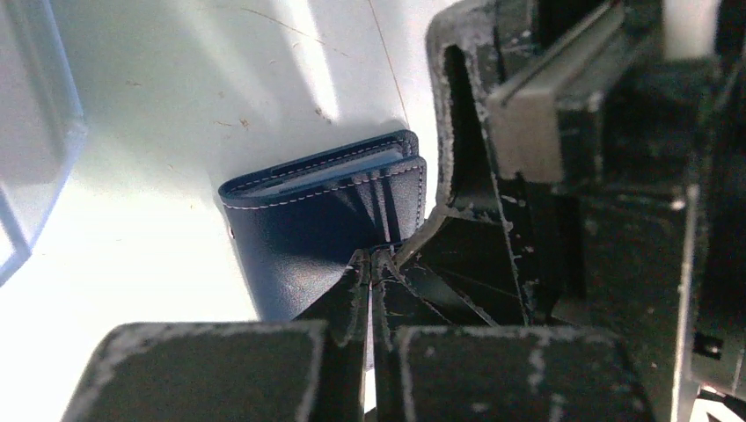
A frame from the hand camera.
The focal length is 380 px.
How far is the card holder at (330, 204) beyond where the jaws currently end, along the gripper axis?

Estimated 0.9 centimetres.

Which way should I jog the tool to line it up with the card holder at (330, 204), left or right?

Left, no doubt.

